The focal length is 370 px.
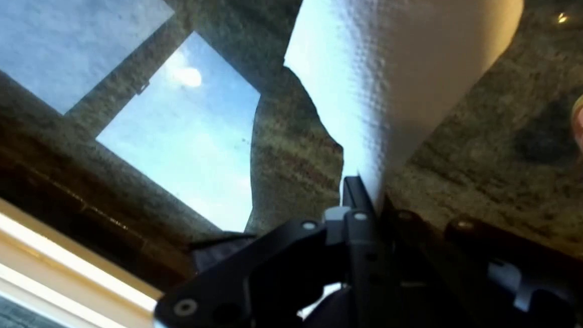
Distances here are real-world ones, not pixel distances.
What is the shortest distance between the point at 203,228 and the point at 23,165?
252 mm

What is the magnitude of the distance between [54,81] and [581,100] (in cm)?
46.5

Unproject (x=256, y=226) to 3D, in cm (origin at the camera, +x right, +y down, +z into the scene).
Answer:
(-4.5, 8.0, 47.1)

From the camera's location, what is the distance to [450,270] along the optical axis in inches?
3.62

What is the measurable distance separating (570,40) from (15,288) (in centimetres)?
70.3

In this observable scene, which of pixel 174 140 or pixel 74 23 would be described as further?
pixel 174 140

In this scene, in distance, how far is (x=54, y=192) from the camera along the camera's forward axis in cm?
52.0

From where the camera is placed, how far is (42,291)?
515mm

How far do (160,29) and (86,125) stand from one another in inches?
6.73

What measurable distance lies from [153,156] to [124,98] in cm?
7.9

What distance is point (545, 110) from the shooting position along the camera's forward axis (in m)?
0.288

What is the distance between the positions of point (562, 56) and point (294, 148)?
22.4 cm

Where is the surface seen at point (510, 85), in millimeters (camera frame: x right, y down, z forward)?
(167, -60, 280)

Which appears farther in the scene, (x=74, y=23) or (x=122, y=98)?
(x=122, y=98)

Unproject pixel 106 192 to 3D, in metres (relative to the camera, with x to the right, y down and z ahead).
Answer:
(-0.248, 0.038, 0.494)

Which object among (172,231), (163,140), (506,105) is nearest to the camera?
(506,105)

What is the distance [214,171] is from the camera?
416 mm

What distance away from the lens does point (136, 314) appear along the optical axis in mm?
572

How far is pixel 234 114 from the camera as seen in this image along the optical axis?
0.351 metres

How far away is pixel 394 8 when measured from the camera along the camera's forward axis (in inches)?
5.45

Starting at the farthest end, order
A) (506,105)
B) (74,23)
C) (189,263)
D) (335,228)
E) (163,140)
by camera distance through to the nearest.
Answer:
(189,263) > (163,140) > (74,23) > (506,105) > (335,228)

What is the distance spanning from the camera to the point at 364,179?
15.1 centimetres

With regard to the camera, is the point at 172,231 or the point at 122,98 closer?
the point at 122,98
